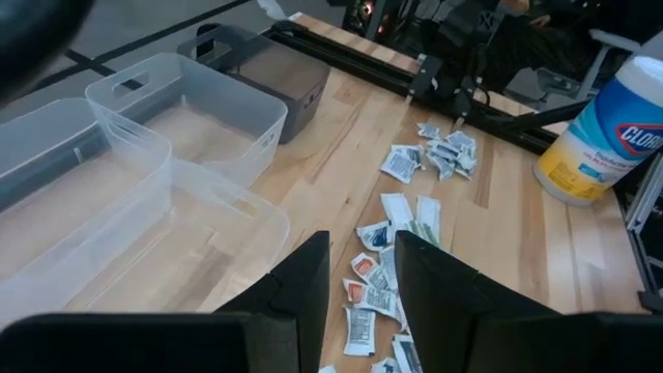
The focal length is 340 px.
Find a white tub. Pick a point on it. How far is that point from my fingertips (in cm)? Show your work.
Where the fingertips would meet: at (364, 248), depth ≈ 11.0 cm
White tub: at (606, 131), depth ≈ 47.0 cm
Forward = object depth − fingertip depth = 47.0 − 11.0 = 36.0 cm
Right of the fingertips ≈ 37.6 cm
Down from the fingertips ≈ -10.2 cm
Distance = √(forward² + right² + down²) = √(36.0² + 37.6² + (-10.2)²) = 53.0 cm
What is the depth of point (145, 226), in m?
0.353
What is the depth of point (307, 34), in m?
0.724
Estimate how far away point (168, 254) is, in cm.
34.5
